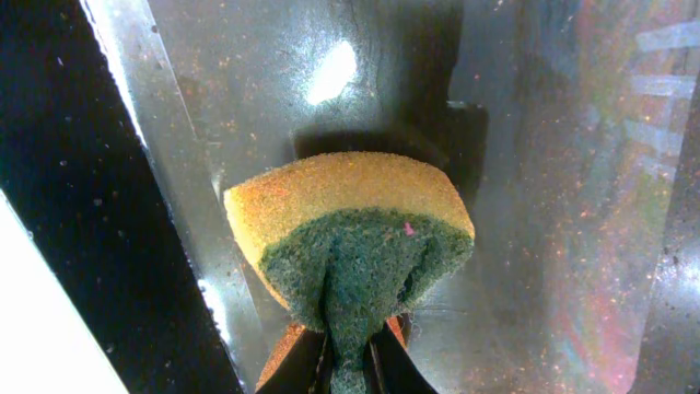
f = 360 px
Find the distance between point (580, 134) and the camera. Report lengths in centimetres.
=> The depth is 9.6 cm.
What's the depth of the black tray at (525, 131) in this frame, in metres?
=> It's roughly 0.097 m from the lens.
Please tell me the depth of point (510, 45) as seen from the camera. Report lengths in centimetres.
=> I'd say 8.8 cm.
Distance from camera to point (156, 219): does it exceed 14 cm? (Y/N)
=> N
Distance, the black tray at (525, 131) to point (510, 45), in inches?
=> approx 0.9 in
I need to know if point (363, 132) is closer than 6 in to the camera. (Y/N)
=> Y
